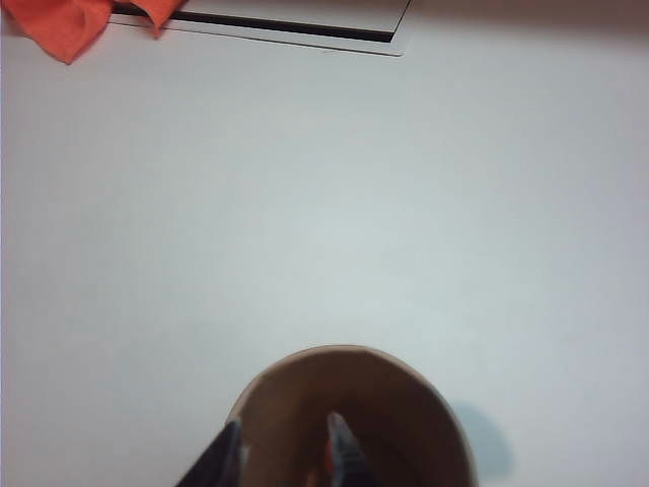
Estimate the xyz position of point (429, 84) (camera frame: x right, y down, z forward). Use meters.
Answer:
(0.075, -0.119, 0.351)

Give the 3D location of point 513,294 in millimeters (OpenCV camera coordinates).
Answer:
(100, 29, 251)

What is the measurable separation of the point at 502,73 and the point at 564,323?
199mm

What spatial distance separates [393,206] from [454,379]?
0.113m

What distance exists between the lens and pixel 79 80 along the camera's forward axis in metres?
0.413

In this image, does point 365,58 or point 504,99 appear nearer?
point 504,99

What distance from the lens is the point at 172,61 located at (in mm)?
412

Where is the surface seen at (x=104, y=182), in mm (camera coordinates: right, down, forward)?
(-165, -44, 340)

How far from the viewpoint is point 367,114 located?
0.343 meters

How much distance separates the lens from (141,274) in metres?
0.292

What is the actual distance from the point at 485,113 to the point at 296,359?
0.250 meters

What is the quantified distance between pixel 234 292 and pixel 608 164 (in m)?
0.244

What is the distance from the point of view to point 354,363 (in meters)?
0.153

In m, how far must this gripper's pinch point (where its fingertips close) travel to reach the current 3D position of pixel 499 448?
0.156

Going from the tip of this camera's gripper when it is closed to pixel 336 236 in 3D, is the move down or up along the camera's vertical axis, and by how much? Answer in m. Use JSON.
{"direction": "up", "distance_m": 0.040}

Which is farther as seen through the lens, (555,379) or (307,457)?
(555,379)

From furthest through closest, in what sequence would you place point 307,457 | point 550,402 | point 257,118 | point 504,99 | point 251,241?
1. point 257,118
2. point 504,99
3. point 251,241
4. point 550,402
5. point 307,457

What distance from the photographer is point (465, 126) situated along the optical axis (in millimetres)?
323

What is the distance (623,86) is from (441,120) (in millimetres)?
127

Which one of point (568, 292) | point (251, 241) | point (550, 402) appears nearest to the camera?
point (550, 402)

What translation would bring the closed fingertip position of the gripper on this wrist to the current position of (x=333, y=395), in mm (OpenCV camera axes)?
(10, 20, 77)

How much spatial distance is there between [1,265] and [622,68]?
454 mm

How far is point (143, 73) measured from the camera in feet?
1.335

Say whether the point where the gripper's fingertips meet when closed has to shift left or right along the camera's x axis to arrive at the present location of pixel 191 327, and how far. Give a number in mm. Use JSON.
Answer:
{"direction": "left", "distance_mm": 71}

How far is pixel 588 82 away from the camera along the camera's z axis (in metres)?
0.330

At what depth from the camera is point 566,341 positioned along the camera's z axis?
0.234 m

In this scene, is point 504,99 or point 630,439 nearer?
point 630,439
